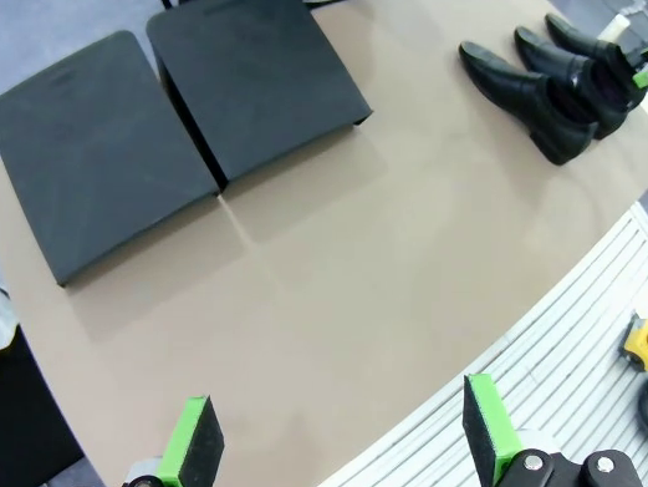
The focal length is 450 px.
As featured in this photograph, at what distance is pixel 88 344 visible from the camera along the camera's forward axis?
0.474 meters

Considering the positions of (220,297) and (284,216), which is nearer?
(220,297)

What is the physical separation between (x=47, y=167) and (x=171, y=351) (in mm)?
257

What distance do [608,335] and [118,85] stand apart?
2.997 ft

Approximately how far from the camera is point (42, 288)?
48.5 cm

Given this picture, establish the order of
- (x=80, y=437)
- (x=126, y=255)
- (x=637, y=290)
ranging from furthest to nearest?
(x=637, y=290)
(x=126, y=255)
(x=80, y=437)

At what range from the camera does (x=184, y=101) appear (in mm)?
506

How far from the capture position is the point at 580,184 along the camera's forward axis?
0.682 m

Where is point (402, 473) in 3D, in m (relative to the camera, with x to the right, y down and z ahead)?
(0.116, 0.341, 0.605)

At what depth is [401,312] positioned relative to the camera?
55.1 centimetres

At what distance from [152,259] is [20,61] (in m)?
1.848

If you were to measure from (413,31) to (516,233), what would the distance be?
0.399 metres

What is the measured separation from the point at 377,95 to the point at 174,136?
32.2cm

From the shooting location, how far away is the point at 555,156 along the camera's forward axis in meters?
0.665

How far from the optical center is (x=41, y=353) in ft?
1.502

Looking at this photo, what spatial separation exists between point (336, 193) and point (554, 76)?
45.3cm

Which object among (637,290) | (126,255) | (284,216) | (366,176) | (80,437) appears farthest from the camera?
(637,290)

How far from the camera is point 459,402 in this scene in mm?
659

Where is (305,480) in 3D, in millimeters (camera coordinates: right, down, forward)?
(-22, 265, 460)

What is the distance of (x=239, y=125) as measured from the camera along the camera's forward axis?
52.2 cm

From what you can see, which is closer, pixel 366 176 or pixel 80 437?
pixel 80 437

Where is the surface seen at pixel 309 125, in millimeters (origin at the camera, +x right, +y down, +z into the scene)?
(-19, -147, 548)

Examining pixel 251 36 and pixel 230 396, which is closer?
pixel 230 396
